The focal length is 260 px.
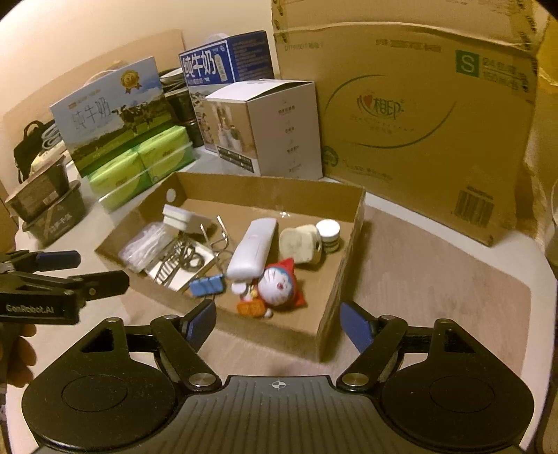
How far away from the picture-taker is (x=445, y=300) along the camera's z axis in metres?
0.257

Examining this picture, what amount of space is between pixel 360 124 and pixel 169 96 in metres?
0.498

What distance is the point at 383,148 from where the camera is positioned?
34.8cm

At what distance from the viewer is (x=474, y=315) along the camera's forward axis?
232 millimetres

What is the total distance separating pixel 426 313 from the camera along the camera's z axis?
25.2cm

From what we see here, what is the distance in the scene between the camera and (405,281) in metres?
0.288

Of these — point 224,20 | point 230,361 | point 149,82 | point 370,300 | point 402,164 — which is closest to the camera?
point 230,361

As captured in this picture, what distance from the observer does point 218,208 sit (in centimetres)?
44.6

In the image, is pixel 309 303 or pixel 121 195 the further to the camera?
pixel 121 195

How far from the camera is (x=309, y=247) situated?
30.3cm

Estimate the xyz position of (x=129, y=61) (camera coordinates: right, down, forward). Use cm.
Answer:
(-96.6, -116.9, 118.2)

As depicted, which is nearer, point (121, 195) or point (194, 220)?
point (194, 220)

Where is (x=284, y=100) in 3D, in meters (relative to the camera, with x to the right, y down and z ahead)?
(0.008, -0.203, 0.338)

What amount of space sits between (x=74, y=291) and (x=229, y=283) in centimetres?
20.6

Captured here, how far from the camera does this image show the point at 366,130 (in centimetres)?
34.8

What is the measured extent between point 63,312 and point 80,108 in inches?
20.90

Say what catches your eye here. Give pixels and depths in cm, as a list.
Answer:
- cardboard tray [330,314]: 22.4 cm

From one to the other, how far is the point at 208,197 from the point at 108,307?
26.0cm
